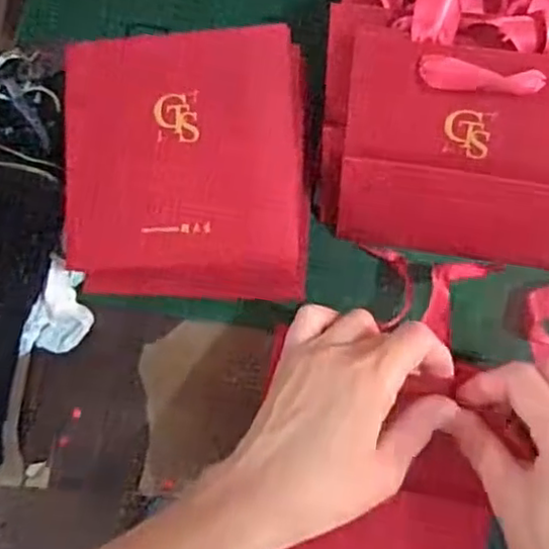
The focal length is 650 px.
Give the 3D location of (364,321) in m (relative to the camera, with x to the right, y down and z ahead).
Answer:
(0.050, 0.023, 0.367)

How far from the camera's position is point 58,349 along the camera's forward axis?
0.432 metres

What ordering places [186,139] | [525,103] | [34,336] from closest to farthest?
1. [525,103]
2. [186,139]
3. [34,336]

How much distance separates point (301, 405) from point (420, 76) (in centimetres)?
18.1

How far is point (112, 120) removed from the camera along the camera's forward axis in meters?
0.391

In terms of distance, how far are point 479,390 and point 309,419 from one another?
0.317 ft

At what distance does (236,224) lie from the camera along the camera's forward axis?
0.391 m

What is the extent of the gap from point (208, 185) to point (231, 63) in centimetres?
7.4

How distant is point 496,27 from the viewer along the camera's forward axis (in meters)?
0.328

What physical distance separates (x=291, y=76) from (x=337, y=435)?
0.201 metres

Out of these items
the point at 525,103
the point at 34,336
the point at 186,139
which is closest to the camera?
the point at 525,103

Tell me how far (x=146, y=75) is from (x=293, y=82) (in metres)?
0.088

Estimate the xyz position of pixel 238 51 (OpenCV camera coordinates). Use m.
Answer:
(-0.022, -0.134, 0.376)

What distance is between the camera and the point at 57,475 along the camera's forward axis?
1.436ft

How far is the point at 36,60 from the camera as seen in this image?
0.444 m

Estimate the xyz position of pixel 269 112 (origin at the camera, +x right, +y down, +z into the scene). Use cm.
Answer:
(-0.3, -9.7, 37.8)

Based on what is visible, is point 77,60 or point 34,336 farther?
point 34,336

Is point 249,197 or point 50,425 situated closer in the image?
point 249,197

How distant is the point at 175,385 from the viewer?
43.4cm

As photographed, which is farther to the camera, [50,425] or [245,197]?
[50,425]

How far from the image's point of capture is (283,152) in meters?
0.382

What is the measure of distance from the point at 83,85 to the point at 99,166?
50mm

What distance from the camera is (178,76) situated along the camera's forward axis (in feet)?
1.258
